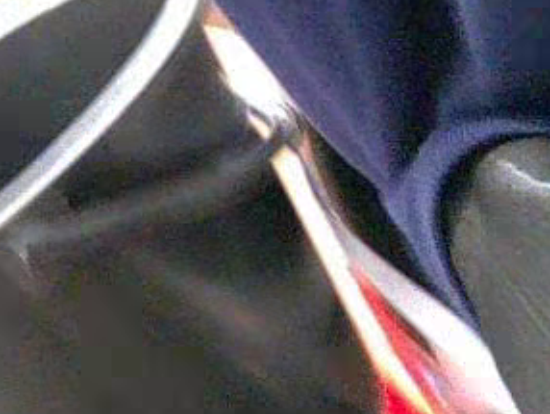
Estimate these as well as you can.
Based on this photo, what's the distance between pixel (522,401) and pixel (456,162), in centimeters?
around 2.8 centimeters
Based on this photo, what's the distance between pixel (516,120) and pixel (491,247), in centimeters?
around 1.4 centimeters
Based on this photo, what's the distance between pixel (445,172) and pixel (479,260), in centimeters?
around 1.3 centimeters
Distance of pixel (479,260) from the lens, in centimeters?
around 9.5 centimeters
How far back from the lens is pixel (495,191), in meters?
around 0.090 meters
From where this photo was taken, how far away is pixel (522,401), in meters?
around 0.090 meters
